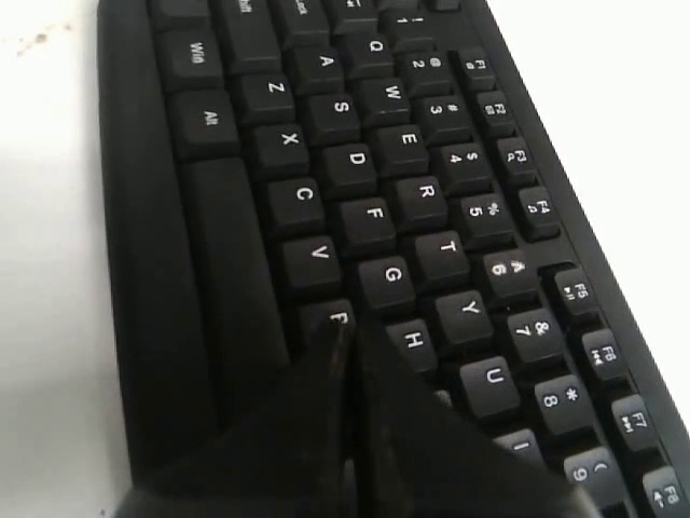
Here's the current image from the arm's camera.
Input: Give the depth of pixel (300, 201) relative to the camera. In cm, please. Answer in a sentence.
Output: In camera coordinates, pixel (300, 201) has a depth of 15.1 cm.
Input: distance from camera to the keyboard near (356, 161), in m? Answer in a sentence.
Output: From the lens, the keyboard near (356, 161) is about 0.161 m away.
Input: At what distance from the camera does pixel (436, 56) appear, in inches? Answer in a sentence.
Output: Measured from the camera, pixel (436, 56) is 7.4 in away.
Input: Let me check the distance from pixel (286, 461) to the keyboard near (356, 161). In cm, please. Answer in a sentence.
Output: From pixel (286, 461) to the keyboard near (356, 161) it is 11.1 cm.
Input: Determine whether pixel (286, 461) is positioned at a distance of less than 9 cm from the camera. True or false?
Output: True.
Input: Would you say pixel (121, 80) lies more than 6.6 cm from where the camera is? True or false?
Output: True.
